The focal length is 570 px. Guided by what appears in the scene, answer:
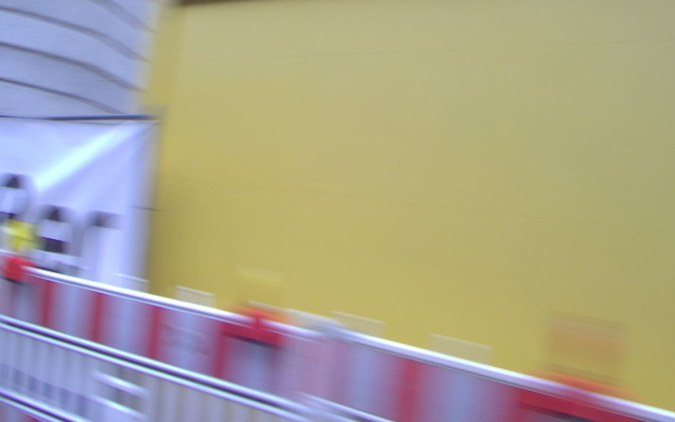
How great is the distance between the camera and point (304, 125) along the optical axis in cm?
285

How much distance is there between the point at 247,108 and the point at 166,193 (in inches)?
28.5

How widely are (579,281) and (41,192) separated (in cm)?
289

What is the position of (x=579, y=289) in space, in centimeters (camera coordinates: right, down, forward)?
(92, 29, 222)

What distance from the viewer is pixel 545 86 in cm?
235

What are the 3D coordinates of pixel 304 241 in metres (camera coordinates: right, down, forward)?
(-0.16, 0.14, 2.78)

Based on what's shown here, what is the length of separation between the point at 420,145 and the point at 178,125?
1487 millimetres

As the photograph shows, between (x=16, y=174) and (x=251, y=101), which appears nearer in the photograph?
(x=251, y=101)

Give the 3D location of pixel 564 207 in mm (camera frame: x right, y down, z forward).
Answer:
(886, -12, 2290)

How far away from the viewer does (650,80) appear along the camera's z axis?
2.18 meters

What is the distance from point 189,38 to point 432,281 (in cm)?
196

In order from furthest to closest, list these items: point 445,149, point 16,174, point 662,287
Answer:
point 16,174 → point 445,149 → point 662,287

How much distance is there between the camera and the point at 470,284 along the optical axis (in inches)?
94.2

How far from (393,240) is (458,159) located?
44 centimetres

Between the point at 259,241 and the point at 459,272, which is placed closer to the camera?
the point at 459,272

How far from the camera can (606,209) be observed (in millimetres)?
2218

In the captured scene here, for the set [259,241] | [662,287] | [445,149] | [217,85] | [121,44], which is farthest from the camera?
[121,44]

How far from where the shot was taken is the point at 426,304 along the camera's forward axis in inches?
96.7

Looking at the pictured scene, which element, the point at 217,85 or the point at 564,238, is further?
the point at 217,85

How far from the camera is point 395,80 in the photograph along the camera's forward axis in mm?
2646

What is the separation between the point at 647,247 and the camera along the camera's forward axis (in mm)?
2137

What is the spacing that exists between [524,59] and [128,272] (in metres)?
2.22

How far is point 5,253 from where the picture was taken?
10.2 ft
